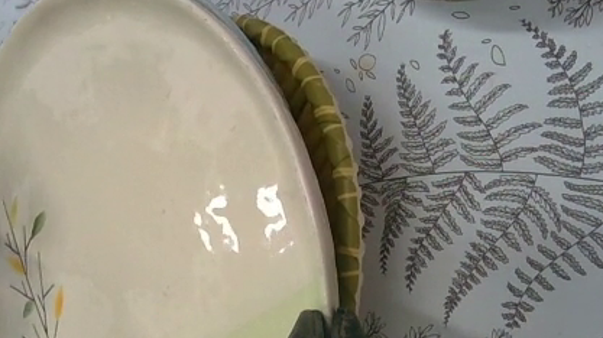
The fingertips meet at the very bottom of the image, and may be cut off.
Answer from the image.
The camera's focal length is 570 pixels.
Operator: Moving forward 22 mm along where it's aimed, does the hand stay short of the small white scalloped plate located at 140,241?
Robot: yes
Operator: Please report the left/right offset of the small white scalloped plate located at 140,241 from the gripper.
Robot: left 66 mm
